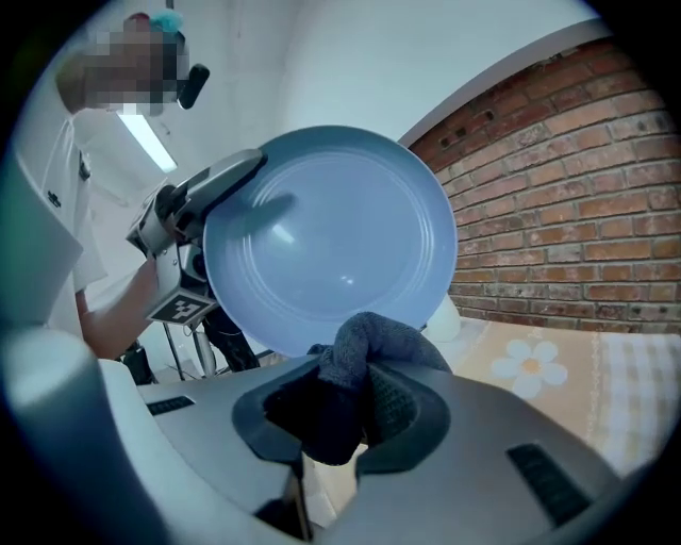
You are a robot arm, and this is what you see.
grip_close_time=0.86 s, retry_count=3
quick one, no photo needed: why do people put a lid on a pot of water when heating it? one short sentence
A lid traps heat so the water boils faster.
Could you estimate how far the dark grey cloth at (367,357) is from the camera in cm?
9.4cm.
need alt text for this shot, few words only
Grippers holding a plate and a cloth
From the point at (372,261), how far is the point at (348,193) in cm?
8.4cm.
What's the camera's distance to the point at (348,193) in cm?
17.4cm.
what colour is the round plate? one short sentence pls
The plate is light blue.
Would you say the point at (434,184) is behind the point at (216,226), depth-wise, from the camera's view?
Yes.
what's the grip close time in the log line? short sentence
The grip close time is 0.86 s.
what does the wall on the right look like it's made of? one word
Brick
